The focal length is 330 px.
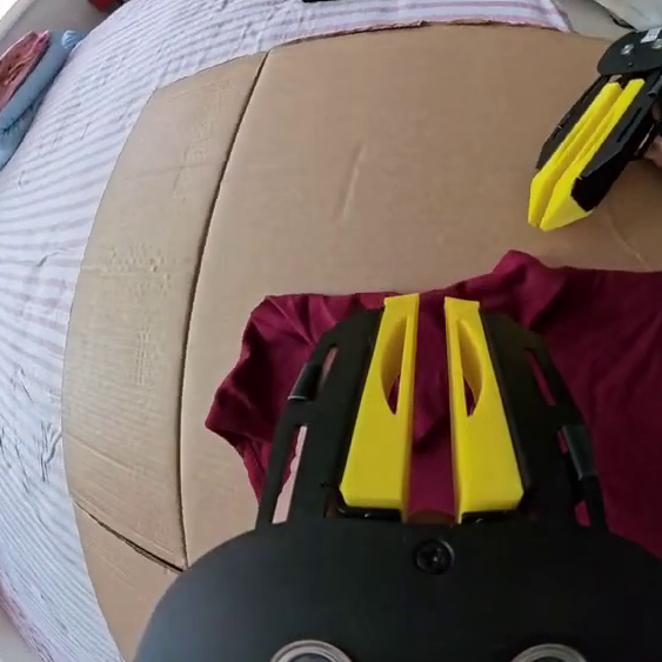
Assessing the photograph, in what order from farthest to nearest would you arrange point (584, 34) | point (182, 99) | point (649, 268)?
point (182, 99)
point (584, 34)
point (649, 268)

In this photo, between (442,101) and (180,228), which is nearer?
(442,101)

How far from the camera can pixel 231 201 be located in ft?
1.687

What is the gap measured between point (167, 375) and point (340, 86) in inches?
21.60

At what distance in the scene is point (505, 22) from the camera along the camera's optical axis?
379mm

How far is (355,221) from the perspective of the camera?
0.427 metres

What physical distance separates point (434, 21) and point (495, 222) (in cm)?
45.2

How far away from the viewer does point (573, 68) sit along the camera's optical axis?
0.327m

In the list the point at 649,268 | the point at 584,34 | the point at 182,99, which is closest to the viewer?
the point at 649,268

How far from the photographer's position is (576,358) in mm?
294

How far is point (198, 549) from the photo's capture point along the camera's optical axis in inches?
18.34

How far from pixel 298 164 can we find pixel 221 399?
0.351m

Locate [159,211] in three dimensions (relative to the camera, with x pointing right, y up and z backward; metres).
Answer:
(-0.337, 0.213, -0.579)

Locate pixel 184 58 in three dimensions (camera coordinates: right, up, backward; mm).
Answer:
(-490, 753, -738)

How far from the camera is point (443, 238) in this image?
38.0cm

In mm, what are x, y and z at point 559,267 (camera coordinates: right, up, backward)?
(263, 73, -319)

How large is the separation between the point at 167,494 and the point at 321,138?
617 millimetres

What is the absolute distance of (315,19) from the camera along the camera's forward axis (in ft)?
1.794

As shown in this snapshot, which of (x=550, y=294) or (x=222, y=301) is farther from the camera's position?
(x=222, y=301)

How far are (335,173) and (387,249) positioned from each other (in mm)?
148

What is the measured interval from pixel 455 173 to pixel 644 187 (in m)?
0.271

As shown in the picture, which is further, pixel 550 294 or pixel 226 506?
pixel 226 506

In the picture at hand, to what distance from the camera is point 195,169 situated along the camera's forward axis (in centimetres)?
56.3
